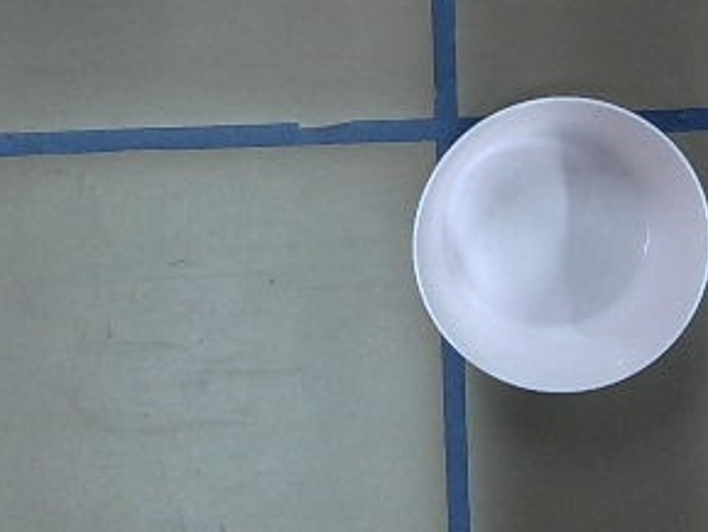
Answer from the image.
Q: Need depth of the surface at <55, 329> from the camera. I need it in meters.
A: About 0.514 m from the camera.
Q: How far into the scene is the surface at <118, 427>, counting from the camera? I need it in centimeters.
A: Around 52.1 cm.
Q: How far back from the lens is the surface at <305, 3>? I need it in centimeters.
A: It's 48.0 cm away.
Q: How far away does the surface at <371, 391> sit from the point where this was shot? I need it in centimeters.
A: Looks like 51.0 cm.
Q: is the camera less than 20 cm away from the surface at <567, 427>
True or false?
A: false
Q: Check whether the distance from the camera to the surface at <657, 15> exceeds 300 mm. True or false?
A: true
